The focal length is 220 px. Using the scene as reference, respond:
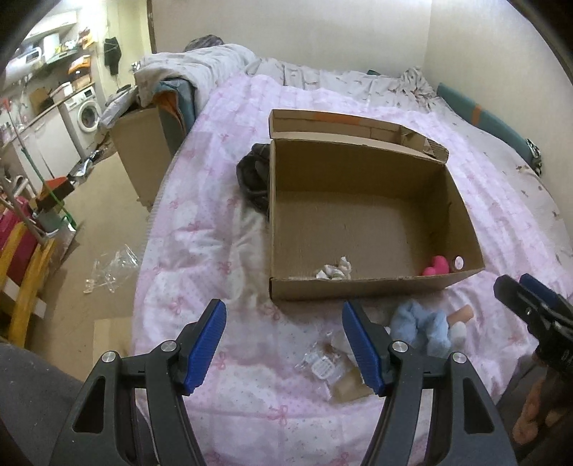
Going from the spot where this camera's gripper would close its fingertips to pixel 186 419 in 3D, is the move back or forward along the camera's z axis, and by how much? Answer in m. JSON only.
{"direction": "back", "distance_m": 0.084}

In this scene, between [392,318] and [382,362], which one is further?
[392,318]

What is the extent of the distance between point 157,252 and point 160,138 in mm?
567

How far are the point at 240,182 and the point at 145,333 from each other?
0.917 ft

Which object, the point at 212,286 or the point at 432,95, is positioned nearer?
the point at 212,286

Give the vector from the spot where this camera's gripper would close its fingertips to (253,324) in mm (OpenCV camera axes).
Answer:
(-36, 59, 114)

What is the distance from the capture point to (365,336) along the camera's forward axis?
0.082m

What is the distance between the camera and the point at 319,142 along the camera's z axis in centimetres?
26.6

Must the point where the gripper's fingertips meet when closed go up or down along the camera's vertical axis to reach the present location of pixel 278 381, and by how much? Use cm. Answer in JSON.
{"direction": "down", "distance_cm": 11.5}

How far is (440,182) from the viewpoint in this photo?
0.293m

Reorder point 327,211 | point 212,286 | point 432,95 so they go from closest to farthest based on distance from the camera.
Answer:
point 212,286 → point 327,211 → point 432,95

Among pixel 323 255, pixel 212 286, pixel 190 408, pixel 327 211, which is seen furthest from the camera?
pixel 327 211

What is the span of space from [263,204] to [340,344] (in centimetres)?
24.5

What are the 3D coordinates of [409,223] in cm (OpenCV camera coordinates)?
(22.2, -3.6, 34.3)

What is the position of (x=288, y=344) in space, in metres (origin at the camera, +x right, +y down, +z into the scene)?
(0.005, 0.114, 0.233)

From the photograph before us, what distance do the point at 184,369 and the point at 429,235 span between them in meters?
0.402

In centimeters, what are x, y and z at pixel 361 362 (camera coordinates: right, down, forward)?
(3.3, 5.0, 8.0)

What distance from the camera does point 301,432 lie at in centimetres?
16.2

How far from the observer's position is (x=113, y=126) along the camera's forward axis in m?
0.588

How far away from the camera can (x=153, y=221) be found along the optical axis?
0.365 metres

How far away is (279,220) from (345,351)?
0.671 ft

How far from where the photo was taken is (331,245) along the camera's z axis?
316 mm

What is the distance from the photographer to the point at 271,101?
0.661 metres

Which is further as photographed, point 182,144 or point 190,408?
point 182,144

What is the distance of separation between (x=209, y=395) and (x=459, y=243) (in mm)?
388

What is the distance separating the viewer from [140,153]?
709 mm

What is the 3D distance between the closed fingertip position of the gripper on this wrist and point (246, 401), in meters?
0.143
